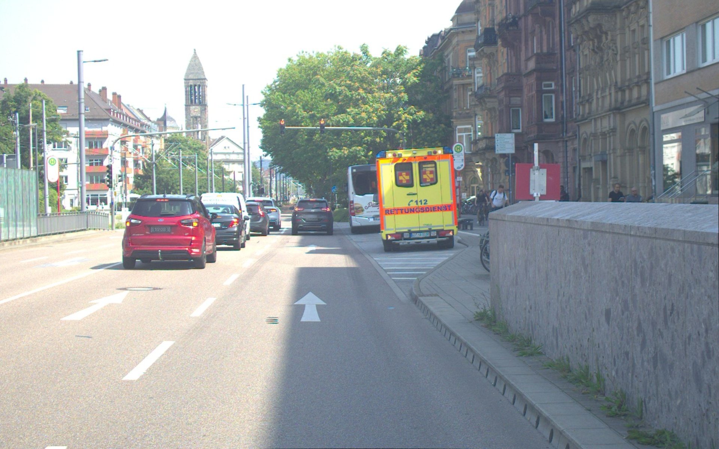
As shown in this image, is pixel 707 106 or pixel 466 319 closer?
pixel 466 319

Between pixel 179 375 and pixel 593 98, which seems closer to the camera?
pixel 179 375

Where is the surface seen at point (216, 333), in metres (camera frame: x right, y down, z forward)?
(-1.64, 1.31, 14.96)

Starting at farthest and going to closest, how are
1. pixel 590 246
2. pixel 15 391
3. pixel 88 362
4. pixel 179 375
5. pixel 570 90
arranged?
pixel 570 90 → pixel 88 362 → pixel 179 375 → pixel 15 391 → pixel 590 246

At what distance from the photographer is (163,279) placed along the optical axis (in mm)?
24054

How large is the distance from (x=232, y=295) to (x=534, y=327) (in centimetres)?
892

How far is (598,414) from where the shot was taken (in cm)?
851

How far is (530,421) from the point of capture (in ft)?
29.6

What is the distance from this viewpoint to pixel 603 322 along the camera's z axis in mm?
9331

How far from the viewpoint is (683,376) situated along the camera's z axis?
7155 millimetres

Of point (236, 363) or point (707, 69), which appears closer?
point (236, 363)

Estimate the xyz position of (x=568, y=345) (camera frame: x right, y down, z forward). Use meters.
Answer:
(1.75, 1.03, 10.60)

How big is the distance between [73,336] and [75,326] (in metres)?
1.10

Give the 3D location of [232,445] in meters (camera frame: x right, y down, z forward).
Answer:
(-0.79, 1.42, 8.12)

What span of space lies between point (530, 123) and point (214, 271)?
5366cm

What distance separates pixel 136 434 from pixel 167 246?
61.2 feet

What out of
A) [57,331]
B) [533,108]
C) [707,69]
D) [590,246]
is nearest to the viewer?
[590,246]

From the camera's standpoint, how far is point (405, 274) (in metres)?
25.8

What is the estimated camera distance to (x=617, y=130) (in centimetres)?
5535

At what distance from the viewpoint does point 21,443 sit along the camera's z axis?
26.6 ft

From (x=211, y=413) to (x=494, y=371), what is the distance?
2.91 meters

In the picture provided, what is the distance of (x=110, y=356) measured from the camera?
12638mm

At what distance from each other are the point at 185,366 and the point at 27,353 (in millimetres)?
1923
